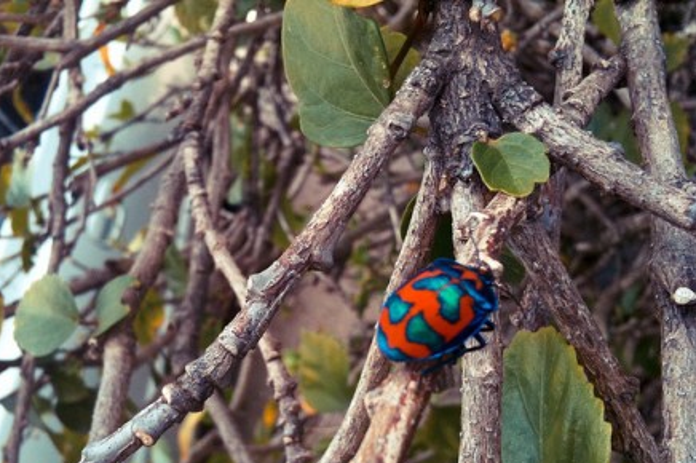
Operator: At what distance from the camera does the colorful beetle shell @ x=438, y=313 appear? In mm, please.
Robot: 179 mm.
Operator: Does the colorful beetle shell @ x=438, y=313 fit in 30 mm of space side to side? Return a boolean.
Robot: True
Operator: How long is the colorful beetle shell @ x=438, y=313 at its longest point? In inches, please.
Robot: 0.7 in.
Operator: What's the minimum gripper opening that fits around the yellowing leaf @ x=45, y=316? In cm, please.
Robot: 1.2 cm.
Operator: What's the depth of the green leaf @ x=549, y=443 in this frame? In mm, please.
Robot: 204 mm.
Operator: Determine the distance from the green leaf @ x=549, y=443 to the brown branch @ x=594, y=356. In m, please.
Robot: 0.015 m.
